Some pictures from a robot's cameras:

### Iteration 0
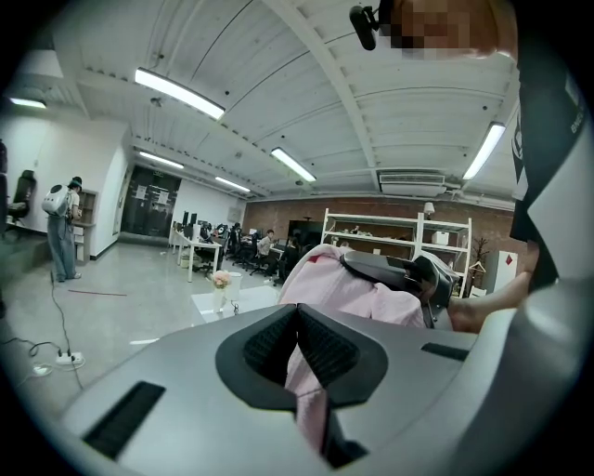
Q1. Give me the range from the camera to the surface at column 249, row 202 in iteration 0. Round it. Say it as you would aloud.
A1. Seven hundred twelve centimetres


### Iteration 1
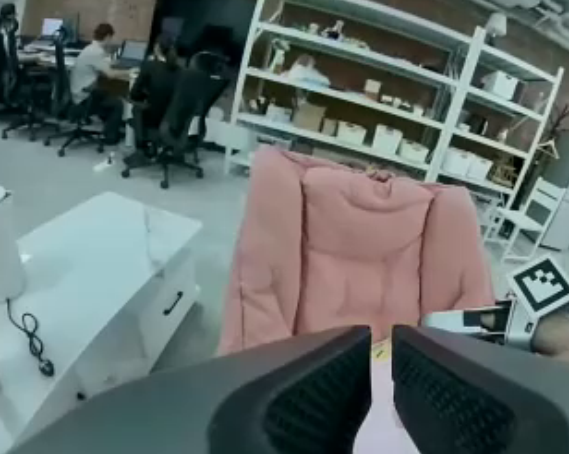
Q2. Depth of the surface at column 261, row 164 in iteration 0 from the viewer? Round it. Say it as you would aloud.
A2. Four hundred two centimetres

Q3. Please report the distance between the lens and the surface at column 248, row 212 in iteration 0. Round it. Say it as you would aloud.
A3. Seven hundred nine centimetres

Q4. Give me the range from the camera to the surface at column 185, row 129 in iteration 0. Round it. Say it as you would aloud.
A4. Two hundred thirty-five centimetres

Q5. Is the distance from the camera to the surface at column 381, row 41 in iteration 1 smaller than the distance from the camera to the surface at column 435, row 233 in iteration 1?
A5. No

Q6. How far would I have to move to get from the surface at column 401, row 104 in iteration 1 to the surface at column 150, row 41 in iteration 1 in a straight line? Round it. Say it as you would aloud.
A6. Three hundred thirty-four centimetres

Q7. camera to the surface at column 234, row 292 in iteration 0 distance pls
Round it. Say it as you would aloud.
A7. One hundred forty-seven centimetres

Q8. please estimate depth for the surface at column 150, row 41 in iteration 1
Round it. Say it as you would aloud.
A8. Three hundred thirty-two centimetres

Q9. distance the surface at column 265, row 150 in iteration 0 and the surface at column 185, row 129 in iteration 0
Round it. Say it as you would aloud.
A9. Two hundred thirteen centimetres

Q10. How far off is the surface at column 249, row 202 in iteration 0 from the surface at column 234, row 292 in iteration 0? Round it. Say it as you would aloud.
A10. Six hundred thirty-seven centimetres

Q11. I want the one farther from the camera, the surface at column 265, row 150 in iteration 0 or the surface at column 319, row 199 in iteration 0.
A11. The surface at column 319, row 199 in iteration 0

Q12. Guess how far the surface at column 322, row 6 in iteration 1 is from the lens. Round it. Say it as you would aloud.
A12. Two hundred seventy-seven centimetres

